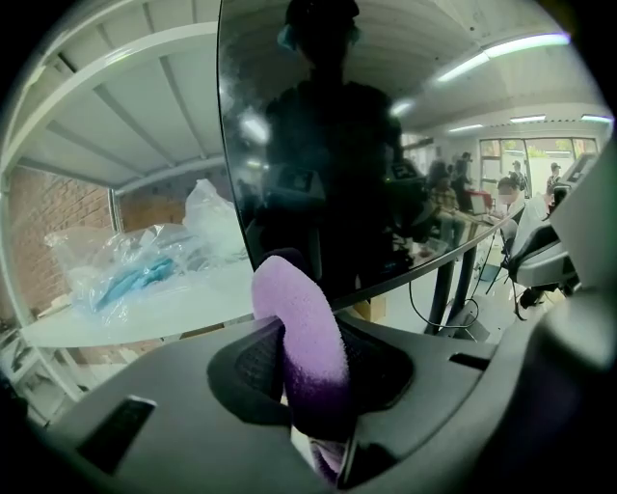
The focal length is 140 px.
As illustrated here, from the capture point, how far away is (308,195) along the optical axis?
3.44 inches

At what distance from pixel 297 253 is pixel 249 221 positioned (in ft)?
0.120

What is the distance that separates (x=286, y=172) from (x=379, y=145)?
2.80 inches

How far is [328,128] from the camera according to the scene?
77 millimetres

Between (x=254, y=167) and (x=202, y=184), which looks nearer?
(x=254, y=167)

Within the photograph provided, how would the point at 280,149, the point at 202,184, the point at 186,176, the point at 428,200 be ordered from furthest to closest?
the point at 186,176, the point at 202,184, the point at 428,200, the point at 280,149

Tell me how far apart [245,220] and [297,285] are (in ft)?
0.165

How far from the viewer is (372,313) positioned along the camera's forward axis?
19.46 inches

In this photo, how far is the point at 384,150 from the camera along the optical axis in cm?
8.9

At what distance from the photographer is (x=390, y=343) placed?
0.054 meters

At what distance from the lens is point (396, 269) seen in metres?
0.124

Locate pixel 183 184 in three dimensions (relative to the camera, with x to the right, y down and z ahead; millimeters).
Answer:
(-591, -284, 548)

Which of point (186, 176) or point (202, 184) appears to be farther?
point (186, 176)

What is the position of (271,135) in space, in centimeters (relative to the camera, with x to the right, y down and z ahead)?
(-2.1, -6.3, 7.2)

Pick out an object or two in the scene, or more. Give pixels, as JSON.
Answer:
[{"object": "folded purple cloth", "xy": [296, 324]}, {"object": "dark TV screen", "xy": [357, 145]}, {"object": "white shelf", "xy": [146, 315]}, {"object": "clear plastic bag", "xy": [130, 271]}]

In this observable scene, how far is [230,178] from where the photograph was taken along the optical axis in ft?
0.247

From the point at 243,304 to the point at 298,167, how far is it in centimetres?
14.3

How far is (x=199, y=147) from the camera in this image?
16.73 inches
